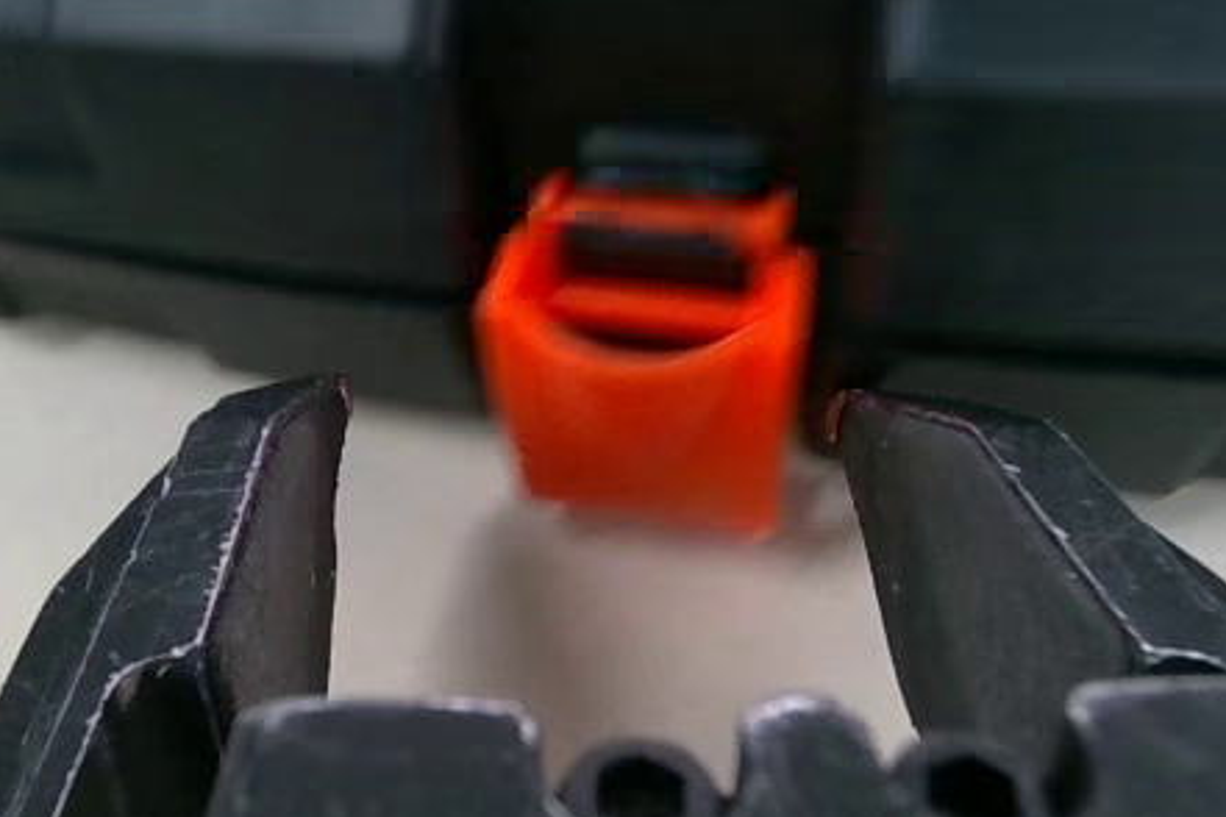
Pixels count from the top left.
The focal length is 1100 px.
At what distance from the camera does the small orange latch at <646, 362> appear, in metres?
About 0.095 metres
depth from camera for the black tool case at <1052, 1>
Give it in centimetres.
About 7.7 centimetres
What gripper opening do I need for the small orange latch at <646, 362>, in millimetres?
About 29 millimetres
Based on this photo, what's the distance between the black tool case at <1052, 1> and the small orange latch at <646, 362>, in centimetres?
About 4.1 centimetres
